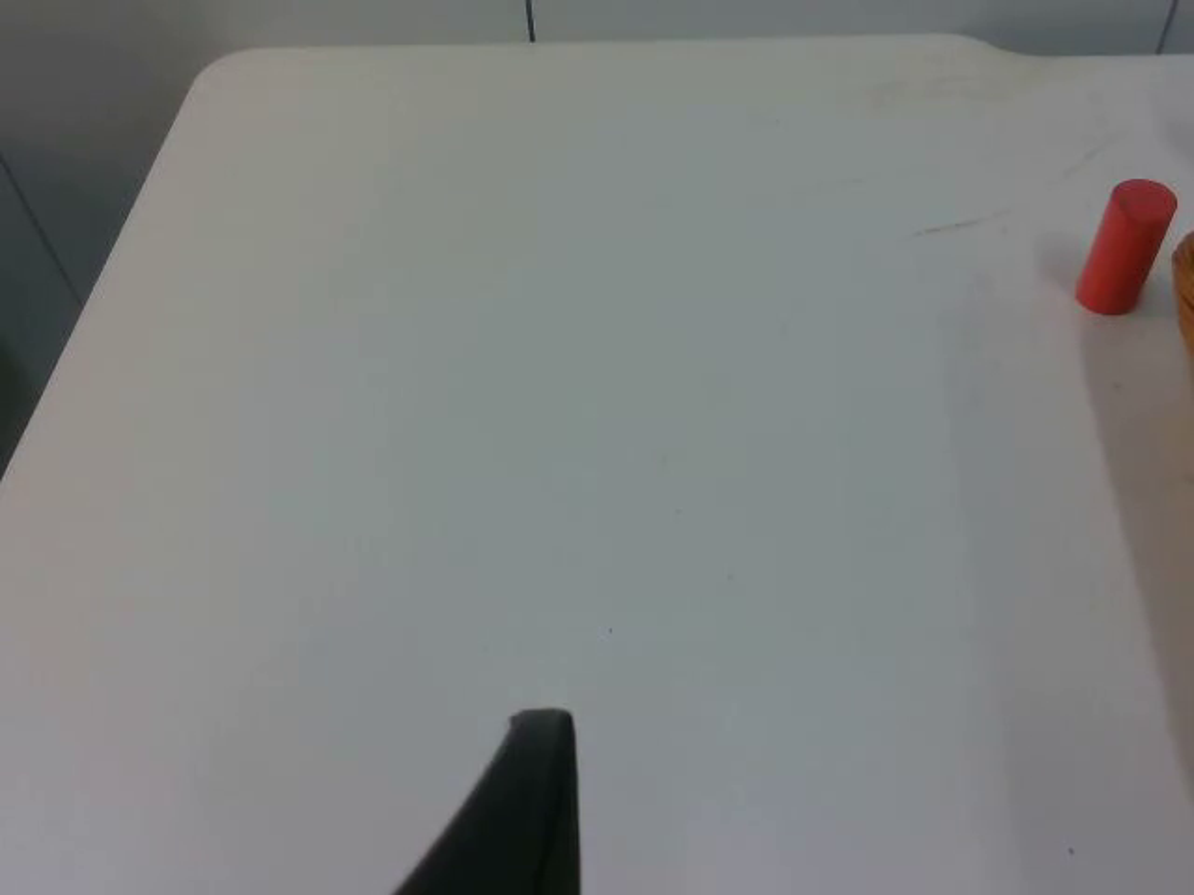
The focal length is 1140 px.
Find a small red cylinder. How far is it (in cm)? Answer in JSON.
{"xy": [1142, 206], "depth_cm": 53.9}
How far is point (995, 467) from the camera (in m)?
0.514
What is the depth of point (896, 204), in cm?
64.5
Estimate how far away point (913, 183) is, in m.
0.656
